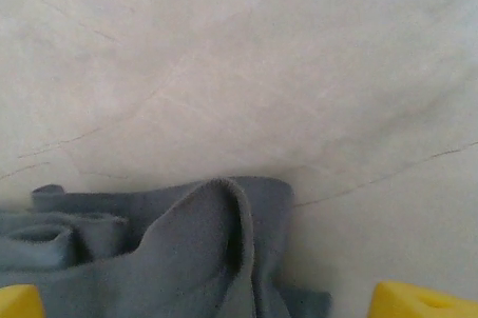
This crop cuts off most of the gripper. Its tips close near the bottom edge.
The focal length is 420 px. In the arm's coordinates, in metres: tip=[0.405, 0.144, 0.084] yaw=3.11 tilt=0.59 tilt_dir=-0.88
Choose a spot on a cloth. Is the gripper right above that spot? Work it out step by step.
Cloth: pixel (166, 306)
Where the gripper would land: (258, 256)
Error right in the image ≈ -0.024 m
Error up in the image ≈ -0.014 m
Image right, in the arm's axes = (cos(yaw), sin(yaw)) = (cos(3.11), sin(3.11)) = (-1.000, 0.032)
Image up, in the arm's axes = (-sin(yaw), cos(yaw)) = (-0.032, -1.000)
Move = error right × image right + error up × image up = -0.024 × (-1.000, 0.032) + (-0.014) × (-0.032, -1.000) = (0.024, 0.013) m
New position = tip + move = (0.405, 0.144) + (0.024, 0.013) = (0.429, 0.157) m
Length of the move = √(0.024² + 0.013²) = 0.027 m
Lined up (within 0.02 m)? 0.027 ≥ 0.02, so no
